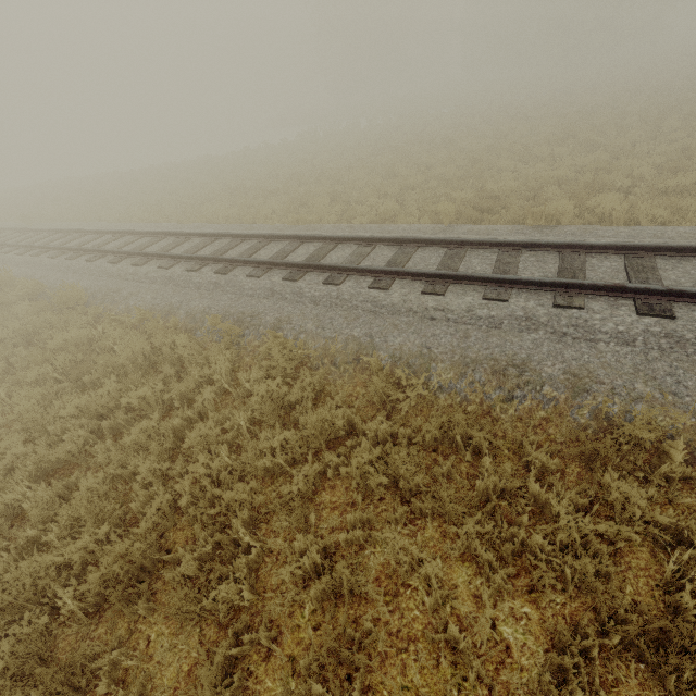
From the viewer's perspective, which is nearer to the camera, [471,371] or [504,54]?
[471,371]

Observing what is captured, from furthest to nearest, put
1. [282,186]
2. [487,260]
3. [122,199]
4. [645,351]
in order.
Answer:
[122,199], [282,186], [487,260], [645,351]

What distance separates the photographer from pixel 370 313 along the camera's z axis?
654 centimetres

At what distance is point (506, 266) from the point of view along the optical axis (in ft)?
21.9

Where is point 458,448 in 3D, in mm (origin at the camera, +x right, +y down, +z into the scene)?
(1455, 1326, 4586)

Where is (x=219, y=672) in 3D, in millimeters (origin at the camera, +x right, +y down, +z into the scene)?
(-1125, 2833, 3037)

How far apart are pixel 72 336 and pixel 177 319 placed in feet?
7.96

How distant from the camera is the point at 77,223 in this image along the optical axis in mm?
17047

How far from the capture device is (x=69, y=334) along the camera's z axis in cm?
777

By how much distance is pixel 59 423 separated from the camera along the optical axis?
5.82 metres

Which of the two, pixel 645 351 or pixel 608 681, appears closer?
pixel 608 681

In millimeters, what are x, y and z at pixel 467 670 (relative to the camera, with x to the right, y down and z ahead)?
(1021, 2763, 2982)

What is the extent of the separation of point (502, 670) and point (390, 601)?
104cm

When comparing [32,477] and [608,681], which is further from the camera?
[32,477]

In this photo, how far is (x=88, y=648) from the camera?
10.5 ft

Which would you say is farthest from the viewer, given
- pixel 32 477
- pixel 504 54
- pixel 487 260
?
pixel 504 54

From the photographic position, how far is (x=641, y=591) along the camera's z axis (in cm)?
321

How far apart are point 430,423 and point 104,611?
4293mm

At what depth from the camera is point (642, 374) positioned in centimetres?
444

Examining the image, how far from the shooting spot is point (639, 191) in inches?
371
